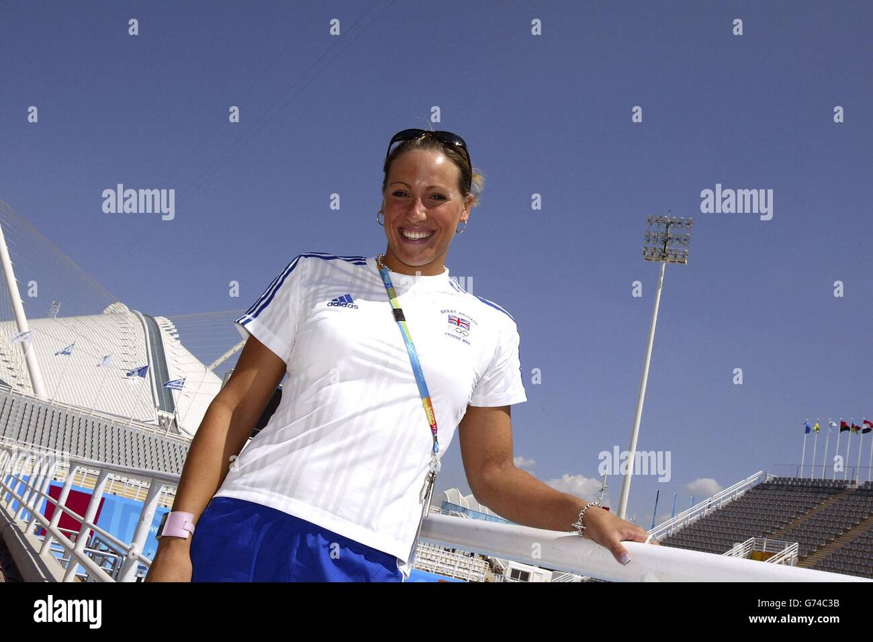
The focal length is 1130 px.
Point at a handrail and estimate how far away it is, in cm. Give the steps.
Location: (605, 563)
Endpoints: (424, 531), (870, 580)
Size in the image = √((870 − 424)² + (580 − 531)²) = 449 px
Real size ≈ 72.4 cm
Depth = focal length × real size ÷ size in the image = 1130 × 72.4 ÷ 449 = 182.2 cm
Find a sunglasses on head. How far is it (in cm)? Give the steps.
Location: (428, 133)
Endpoints: (392, 137), (466, 143)
Size in the image = √((466 − 392)² + (143 − 137)²) = 74 px
Real size ≈ 14.0 cm
Depth = focal length × real size ÷ size in the image = 1130 × 14.0 ÷ 74 = 213.8 cm
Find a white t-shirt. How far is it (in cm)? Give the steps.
Location: (367, 394)
Endpoints: (302, 517), (446, 268)
Size in the image = √((446 − 302)² + (517 − 268)²) = 288 px
Real size ≈ 49.4 cm
Depth = focal length × real size ÷ size in the image = 1130 × 49.4 ÷ 288 = 193.8 cm
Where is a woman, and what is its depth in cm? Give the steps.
Location: (362, 405)
Endpoints: (250, 580), (477, 174)
Size in the image = √((477 − 250)² + (580 − 174)²) = 465 px
Real size ≈ 80.3 cm
Depth = focal length × real size ÷ size in the image = 1130 × 80.3 ÷ 465 = 195.1 cm
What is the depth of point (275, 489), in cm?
187.0
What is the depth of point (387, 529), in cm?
188.7
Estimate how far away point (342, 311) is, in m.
1.980
